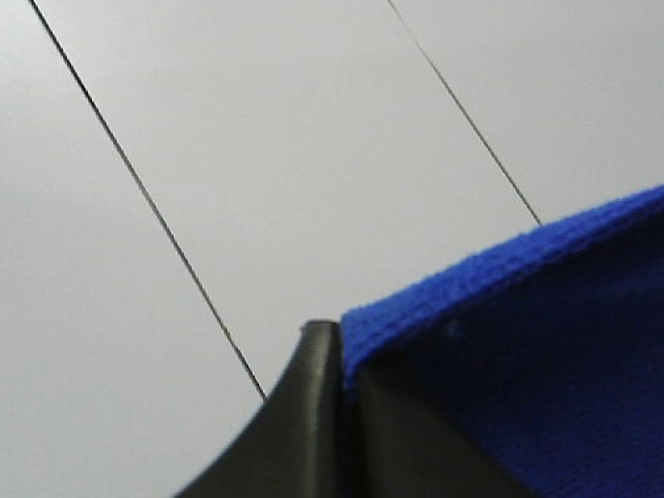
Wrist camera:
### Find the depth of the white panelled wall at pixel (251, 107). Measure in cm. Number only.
77.2

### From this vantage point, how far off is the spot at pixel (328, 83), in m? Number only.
0.783

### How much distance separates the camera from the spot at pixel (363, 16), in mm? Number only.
799

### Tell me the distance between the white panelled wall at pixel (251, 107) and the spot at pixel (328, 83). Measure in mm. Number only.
98

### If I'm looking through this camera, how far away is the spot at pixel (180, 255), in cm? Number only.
73.7

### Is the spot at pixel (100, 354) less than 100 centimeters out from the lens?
Yes

